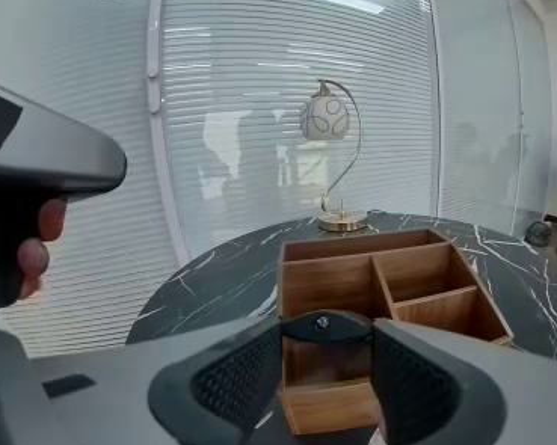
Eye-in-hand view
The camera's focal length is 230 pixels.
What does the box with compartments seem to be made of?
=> It seems to be made of wood.
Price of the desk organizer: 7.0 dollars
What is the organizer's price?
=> The organizer's price is 7.0 dollars.
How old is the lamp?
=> I can't tell the lamp's age from the photo.
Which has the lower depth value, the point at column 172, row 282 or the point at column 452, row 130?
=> The point at column 172, row 282.
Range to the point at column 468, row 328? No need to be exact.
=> 0.16m.
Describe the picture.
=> A gripper reaches toward a brown compartmented box on a dark, white-veined round table with a curved lamp, in front of glass panels with blinds.
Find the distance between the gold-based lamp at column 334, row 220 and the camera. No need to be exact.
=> 0.60m.
